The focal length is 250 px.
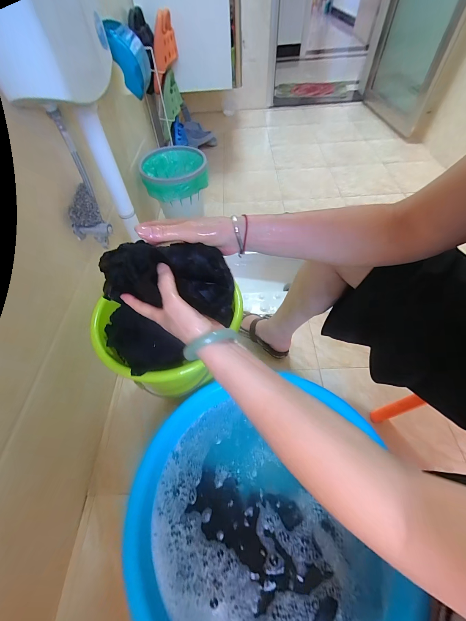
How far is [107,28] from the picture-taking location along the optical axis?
2.072 feet

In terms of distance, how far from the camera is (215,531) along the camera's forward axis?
467 mm

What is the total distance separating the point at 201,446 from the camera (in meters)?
0.55

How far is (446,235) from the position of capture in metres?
0.28

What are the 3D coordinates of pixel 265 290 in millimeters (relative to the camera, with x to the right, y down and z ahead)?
(150, -94, 1150)

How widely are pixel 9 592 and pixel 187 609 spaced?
38.0cm

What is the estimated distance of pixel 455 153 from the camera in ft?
3.94

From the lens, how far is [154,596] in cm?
41.2

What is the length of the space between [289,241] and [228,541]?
534 millimetres

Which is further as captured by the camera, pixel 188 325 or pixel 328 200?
pixel 328 200

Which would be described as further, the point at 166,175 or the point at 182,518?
the point at 166,175

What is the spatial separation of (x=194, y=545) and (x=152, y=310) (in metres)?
0.44

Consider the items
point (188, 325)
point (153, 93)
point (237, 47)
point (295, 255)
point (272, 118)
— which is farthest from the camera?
point (272, 118)

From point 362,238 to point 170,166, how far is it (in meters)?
1.01

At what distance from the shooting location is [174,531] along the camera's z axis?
467 millimetres

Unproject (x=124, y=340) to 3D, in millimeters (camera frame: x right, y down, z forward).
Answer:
(-209, 58, 486)

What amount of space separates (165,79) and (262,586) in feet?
5.17

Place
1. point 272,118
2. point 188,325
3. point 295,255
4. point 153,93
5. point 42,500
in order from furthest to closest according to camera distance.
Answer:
1. point 272,118
2. point 153,93
3. point 42,500
4. point 295,255
5. point 188,325

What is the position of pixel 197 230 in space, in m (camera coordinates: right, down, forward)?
(-0.045, -0.103, 0.323)

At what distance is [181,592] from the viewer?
42.0 cm

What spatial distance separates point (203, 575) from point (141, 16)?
1684 millimetres

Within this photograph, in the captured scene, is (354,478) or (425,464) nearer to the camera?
(354,478)

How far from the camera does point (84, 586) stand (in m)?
0.52
